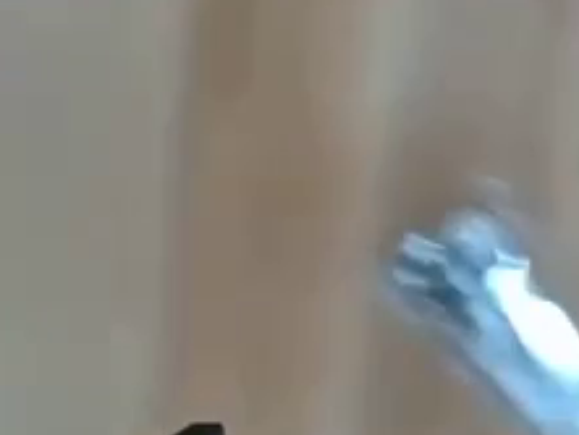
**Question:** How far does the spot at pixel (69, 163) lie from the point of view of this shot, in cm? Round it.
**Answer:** Depth: 18 cm.

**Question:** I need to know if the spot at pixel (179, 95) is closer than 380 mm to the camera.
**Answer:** yes

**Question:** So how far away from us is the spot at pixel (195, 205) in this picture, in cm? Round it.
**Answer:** That's 18 cm.

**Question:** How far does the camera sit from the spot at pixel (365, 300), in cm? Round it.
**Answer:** 19 cm, roughly.

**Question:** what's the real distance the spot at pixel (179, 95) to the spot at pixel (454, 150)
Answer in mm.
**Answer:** My estimate is 59 mm.

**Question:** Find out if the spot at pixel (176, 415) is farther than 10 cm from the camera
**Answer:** yes

